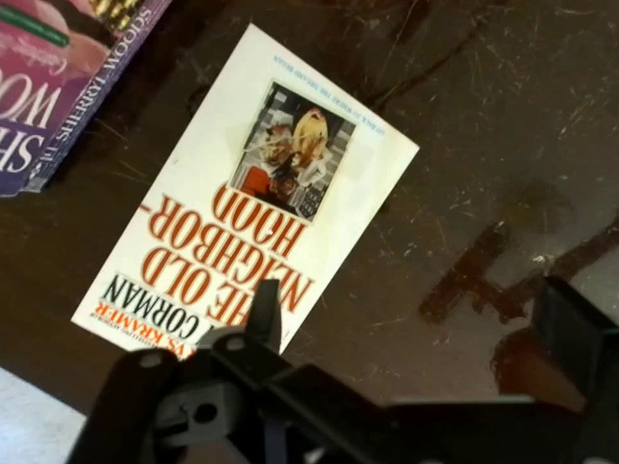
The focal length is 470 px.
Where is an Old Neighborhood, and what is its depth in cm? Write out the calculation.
Position in the image: (241, 194)
Edge pixels: (160, 172), (331, 277)
Apparent size = √((331 - 160)² + (277 - 172)²) = 201 px
True size ≈ 11.2 cm
Depth = focal length × true size / apparent size = 470 × 11.2 / 201 = 26.2 cm
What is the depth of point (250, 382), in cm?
9.9
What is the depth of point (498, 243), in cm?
29.3
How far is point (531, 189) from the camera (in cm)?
28.6
